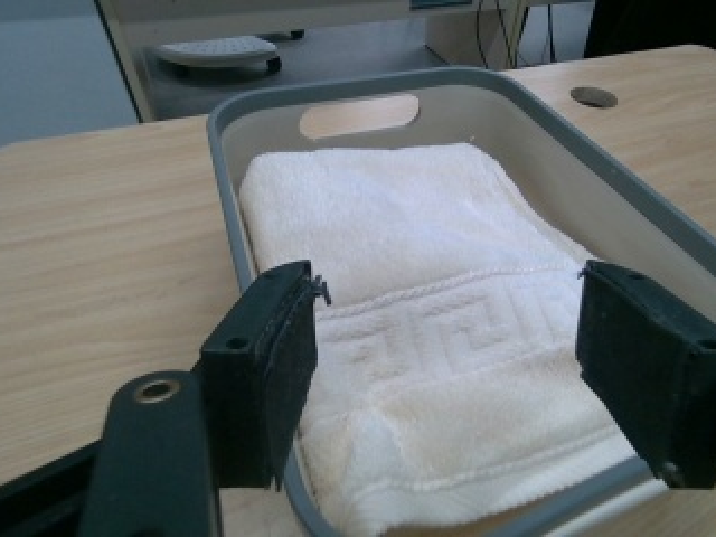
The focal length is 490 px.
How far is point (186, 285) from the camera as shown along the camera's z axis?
306 mm

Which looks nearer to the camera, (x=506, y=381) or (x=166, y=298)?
(x=506, y=381)

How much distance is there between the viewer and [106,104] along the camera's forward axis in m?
1.271

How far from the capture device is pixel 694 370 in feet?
0.212

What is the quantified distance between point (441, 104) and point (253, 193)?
15.0cm

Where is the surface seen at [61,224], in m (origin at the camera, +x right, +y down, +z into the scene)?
(-0.202, -0.030, 0.348)

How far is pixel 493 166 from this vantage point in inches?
11.50

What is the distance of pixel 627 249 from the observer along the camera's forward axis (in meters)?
0.237

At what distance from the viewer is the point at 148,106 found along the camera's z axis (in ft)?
4.410

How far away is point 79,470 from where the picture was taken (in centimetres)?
6.6

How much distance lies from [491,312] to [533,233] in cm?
6.7

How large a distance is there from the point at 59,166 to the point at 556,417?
0.402m

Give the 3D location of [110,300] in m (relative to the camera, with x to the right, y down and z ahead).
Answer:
(-0.145, 0.019, 0.298)

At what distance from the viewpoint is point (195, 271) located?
0.314 meters

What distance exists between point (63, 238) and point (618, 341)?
13.88 inches

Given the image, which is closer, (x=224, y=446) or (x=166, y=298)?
(x=224, y=446)

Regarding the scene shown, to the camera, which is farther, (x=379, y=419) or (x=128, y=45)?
(x=128, y=45)
